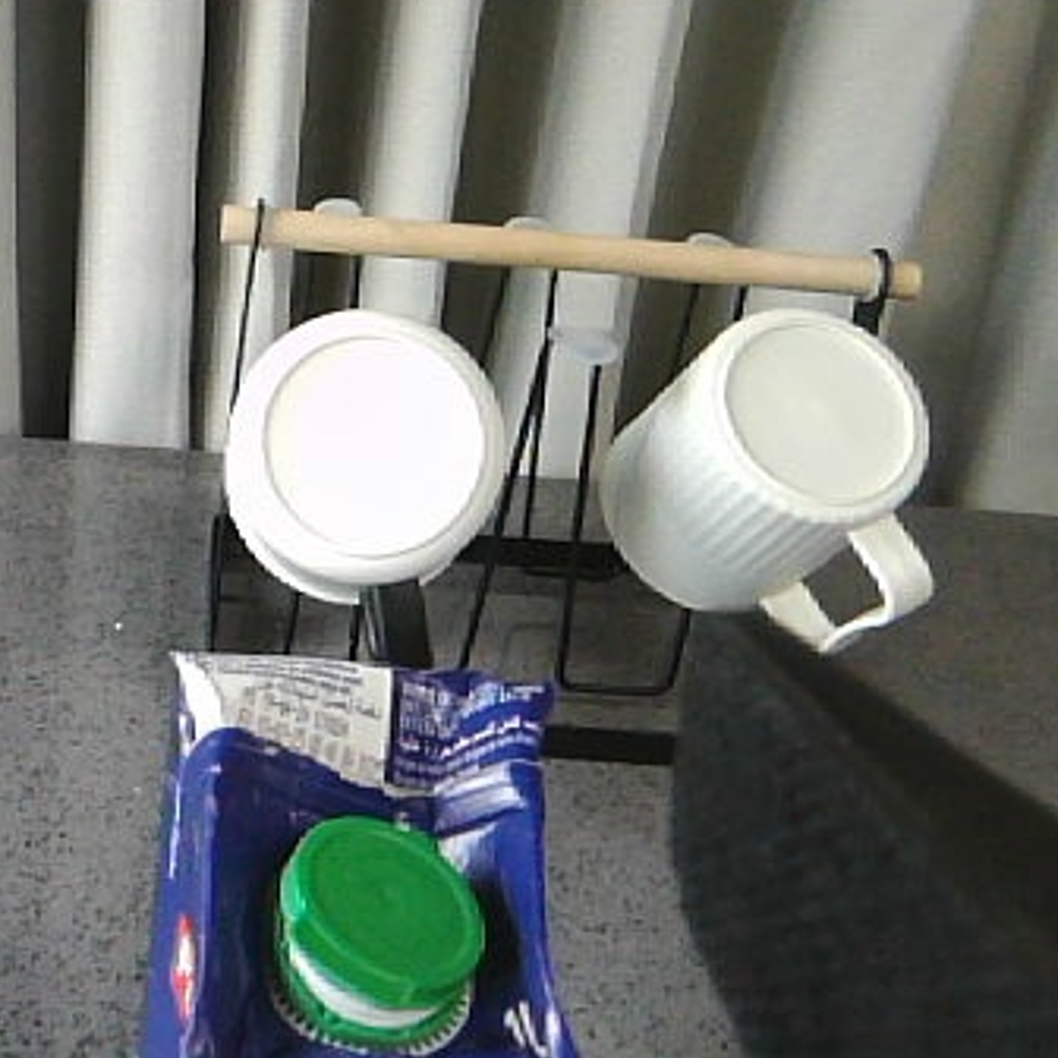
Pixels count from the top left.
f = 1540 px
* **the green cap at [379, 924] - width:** 0.030m
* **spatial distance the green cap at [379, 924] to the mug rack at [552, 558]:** 0.453m
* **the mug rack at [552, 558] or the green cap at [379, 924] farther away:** the mug rack
